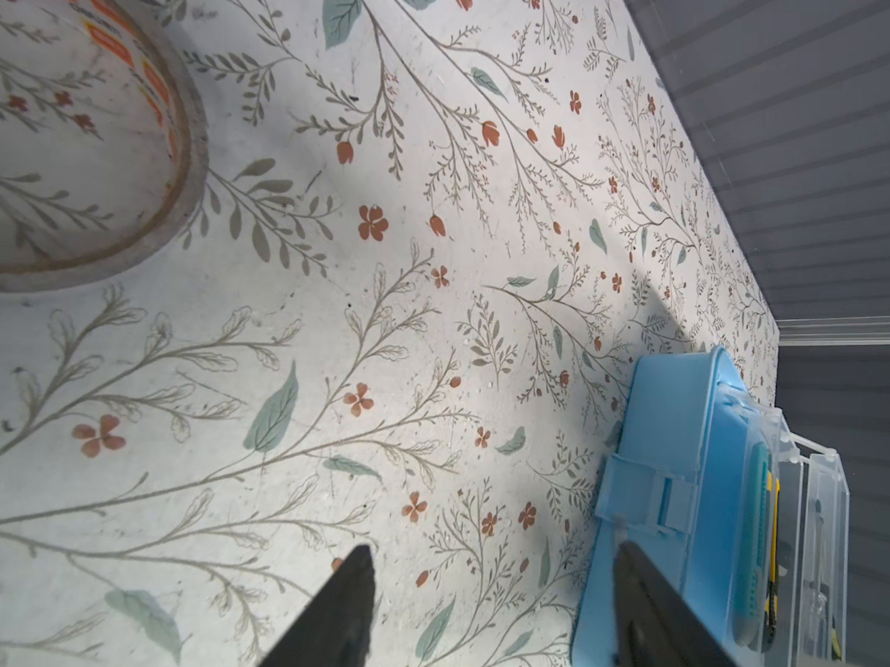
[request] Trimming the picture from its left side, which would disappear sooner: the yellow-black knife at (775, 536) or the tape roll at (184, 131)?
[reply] The tape roll
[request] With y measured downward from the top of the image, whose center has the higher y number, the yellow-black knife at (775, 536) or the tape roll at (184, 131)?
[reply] The yellow-black knife
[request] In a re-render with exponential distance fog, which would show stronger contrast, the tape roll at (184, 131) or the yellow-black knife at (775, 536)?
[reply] The tape roll
